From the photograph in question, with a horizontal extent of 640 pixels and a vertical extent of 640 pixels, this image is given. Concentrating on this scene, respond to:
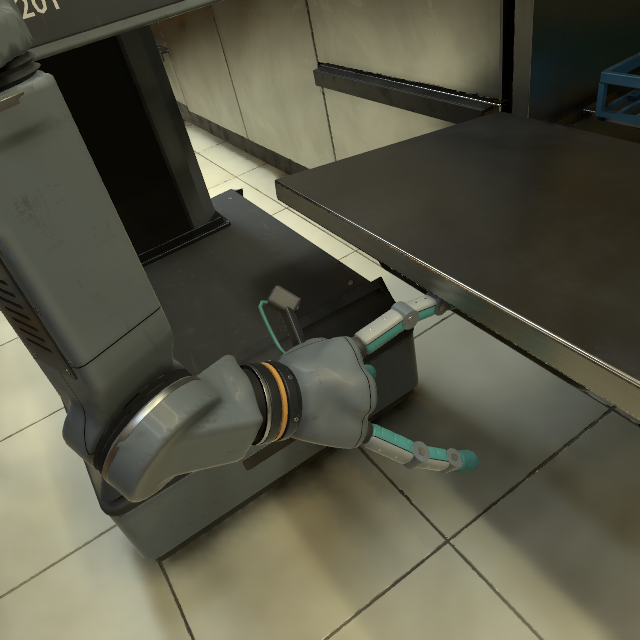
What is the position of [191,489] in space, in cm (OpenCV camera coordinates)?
(-16.2, 21.4, 69.2)

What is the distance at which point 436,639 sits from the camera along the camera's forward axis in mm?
633

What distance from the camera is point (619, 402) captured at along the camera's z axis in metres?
0.333

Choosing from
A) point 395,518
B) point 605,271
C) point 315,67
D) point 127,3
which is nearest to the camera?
point 605,271

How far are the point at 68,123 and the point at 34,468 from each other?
891 millimetres

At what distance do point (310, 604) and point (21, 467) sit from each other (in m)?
0.593

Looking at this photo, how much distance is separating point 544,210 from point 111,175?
0.623 m

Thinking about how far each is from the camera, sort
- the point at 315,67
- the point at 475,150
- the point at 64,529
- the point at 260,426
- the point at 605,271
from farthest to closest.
the point at 315,67 > the point at 64,529 > the point at 475,150 > the point at 605,271 > the point at 260,426

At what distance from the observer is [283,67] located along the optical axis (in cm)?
128.2

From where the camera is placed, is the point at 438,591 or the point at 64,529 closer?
the point at 438,591

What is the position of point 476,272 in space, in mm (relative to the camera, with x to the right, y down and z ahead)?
(123, -37, 430)

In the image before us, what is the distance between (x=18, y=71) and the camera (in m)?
0.222

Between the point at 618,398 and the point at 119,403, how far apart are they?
0.971ft

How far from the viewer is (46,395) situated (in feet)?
3.634

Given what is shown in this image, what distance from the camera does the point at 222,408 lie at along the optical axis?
0.354 meters

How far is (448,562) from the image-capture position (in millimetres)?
698

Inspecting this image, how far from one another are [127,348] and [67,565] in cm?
67.0

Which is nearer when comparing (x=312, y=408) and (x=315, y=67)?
(x=312, y=408)

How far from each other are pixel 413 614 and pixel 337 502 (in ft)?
0.605

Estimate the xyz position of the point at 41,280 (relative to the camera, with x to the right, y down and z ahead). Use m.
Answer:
(-0.124, -0.018, 0.245)

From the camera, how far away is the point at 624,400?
329 millimetres

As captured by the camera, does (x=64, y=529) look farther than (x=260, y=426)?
Yes

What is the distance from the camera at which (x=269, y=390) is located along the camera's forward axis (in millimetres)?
378
